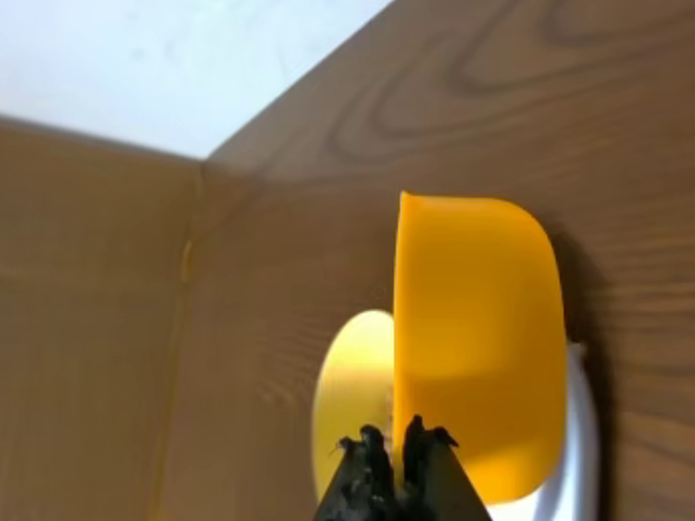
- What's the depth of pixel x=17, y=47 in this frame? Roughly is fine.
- Pixel x=17, y=47 sits about 74 cm away.
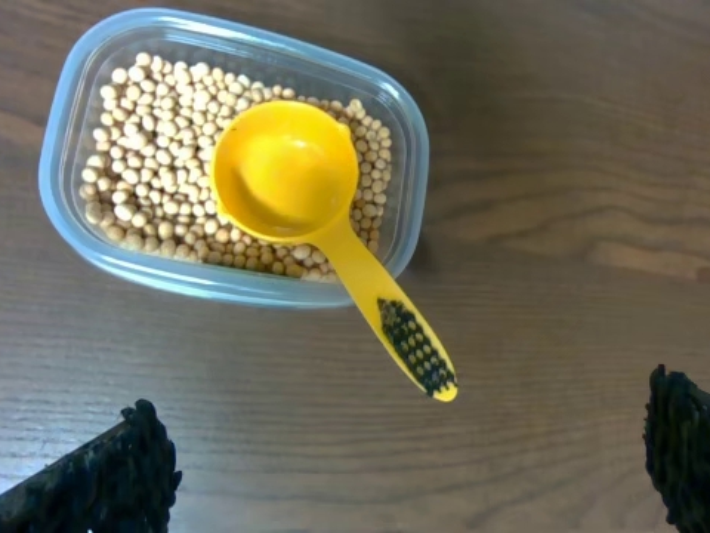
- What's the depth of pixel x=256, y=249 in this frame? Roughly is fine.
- Pixel x=256, y=249 sits about 23 cm away.
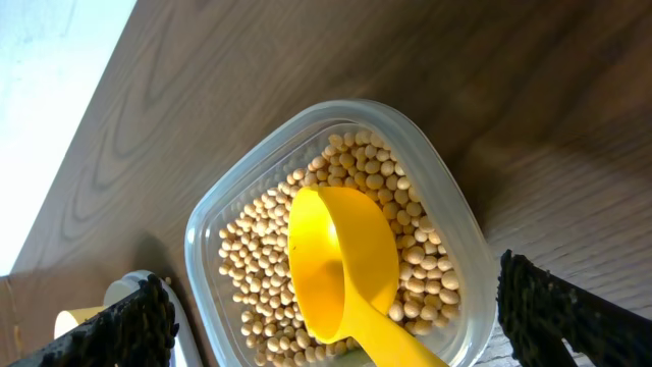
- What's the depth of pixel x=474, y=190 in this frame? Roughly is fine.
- Pixel x=474, y=190 sits about 17 cm away.
